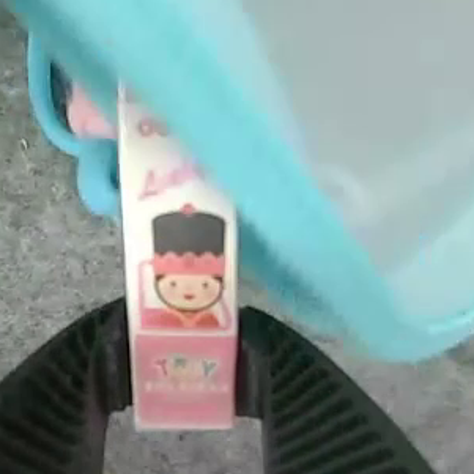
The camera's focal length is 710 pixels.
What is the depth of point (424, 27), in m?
0.177
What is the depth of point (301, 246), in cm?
10.2
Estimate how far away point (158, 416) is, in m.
0.118
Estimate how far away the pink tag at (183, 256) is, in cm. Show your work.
Physical span ≈ 1.6 cm
Endpoints: (126, 260), (234, 254)
Span in pixels = √((234 − 126)² + (260 − 254)²) = 108 px
Distance = focal length × physical span / span in pixels = 710 × 1.6 / 108 = 10.5 cm
